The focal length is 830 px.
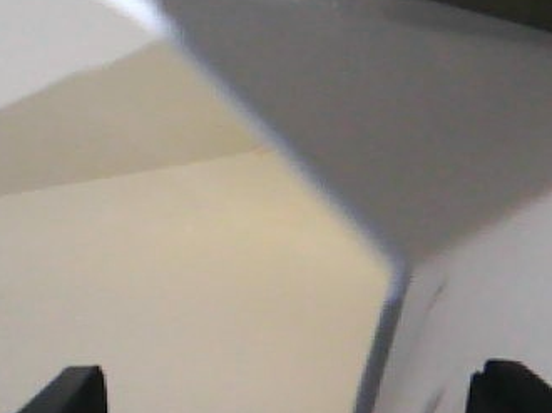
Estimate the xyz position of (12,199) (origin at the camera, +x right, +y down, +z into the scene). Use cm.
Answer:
(-13.1, -0.3, 41.6)

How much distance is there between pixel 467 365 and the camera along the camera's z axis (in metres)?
0.140

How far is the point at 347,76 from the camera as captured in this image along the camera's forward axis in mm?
106

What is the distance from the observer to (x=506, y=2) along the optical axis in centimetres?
57.7

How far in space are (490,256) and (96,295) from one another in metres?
0.312

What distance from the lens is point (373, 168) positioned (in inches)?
3.58

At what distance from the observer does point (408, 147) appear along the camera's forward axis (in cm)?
10.1

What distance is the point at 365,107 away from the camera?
0.102 m

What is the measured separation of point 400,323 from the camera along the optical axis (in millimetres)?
81

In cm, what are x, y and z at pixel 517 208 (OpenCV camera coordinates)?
(3.1, 0.0, 10.6)

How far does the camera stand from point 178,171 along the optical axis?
0.528 metres

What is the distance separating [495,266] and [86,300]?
0.991ft

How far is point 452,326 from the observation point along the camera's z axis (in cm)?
10.5

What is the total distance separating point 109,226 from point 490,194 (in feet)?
1.193

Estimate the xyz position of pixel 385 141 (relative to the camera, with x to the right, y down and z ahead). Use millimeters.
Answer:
(13, -8, 98)
